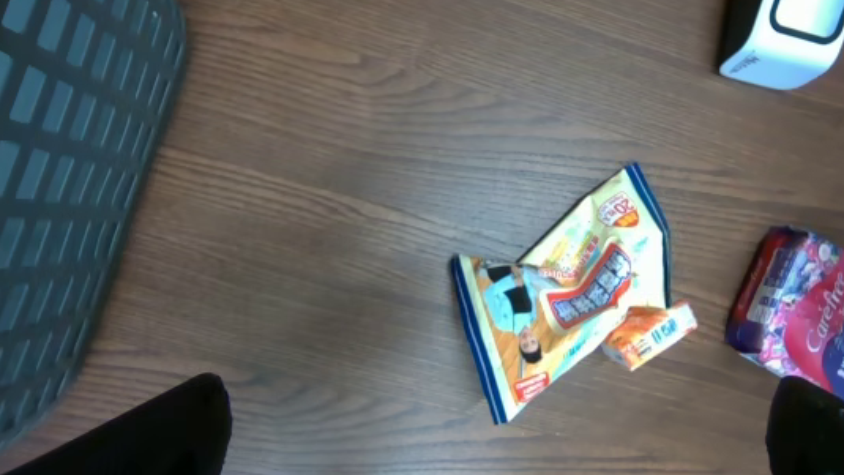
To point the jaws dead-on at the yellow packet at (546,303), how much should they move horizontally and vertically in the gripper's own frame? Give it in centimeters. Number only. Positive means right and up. (4.5, -17.2)
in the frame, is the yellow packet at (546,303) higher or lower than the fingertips higher
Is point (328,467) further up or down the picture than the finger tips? down
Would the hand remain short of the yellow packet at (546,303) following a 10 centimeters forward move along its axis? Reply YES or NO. YES
